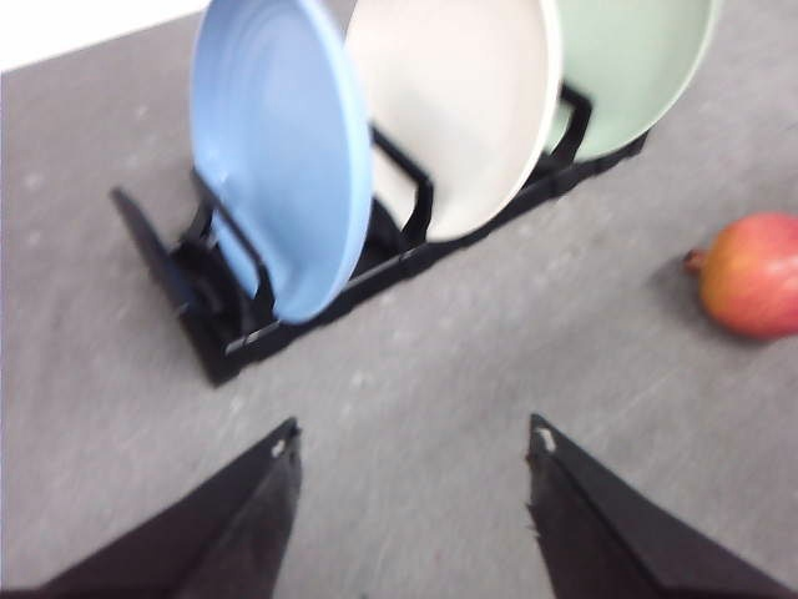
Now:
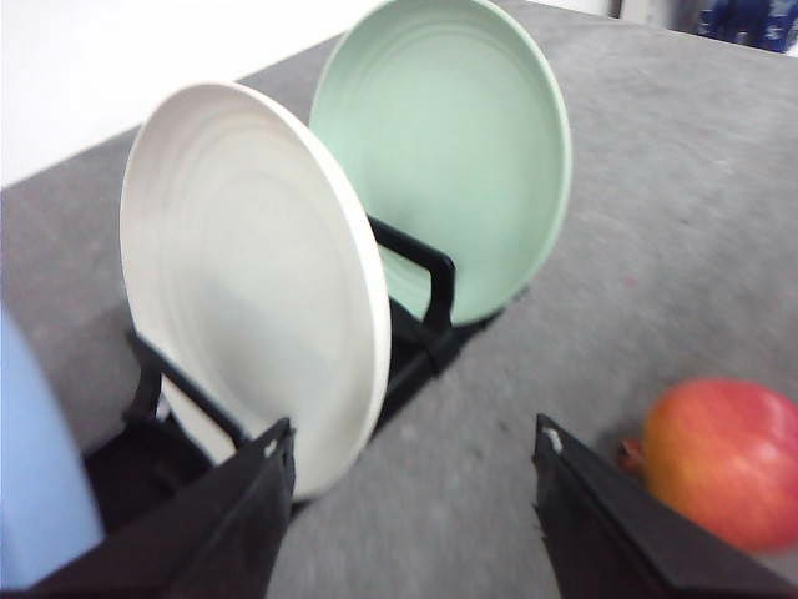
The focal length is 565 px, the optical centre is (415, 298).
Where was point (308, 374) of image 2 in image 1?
[470, 158]
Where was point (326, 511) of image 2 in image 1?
[459, 263]
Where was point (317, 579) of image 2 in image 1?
[449, 299]
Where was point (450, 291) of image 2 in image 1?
[584, 127]
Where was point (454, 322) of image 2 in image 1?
[579, 156]
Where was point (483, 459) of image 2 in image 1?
[579, 256]
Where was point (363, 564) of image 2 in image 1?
[482, 297]
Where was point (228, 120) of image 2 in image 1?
out of view
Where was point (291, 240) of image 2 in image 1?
[482, 50]
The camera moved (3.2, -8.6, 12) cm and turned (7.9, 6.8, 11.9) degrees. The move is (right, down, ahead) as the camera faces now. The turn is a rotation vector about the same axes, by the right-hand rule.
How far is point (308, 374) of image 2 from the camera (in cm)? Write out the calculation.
In image 1: (470, 158)
Lens distortion: small
Without the rotation = (470, 158) rotated by (-7.9, -6.8, -11.9) degrees = (381, 237)
Parallax in y = 237 - 374 = -137 px
Pixels from centre = 237 - 298 = -61 px
Depth = (focal length * move down - pixels from centre * move ahead) / parallax = (565 * (-8.6) - (-61) * 12) / (-137) = (-4859 - (-732)) / (-137) = -4127 / (-137) = 30.1 cm
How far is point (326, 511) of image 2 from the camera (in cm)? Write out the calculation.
In image 1: (459, 263)
Lens distortion: small
Without the rotation = (459, 263) rotated by (-7.9, -6.8, -11.9) degrees = (392, 339)
Parallax in y = 339 - 511 = -172 px
Pixels from centre = 339 - 298 = 41 px
Depth = (focal length * move down - pixels from centre * move ahead) / parallax = (565 * (-8.6) - 41 * 12) / (-172) = (-4859 - 492) / (-172) = -5351 / (-172) = 31.1 cm
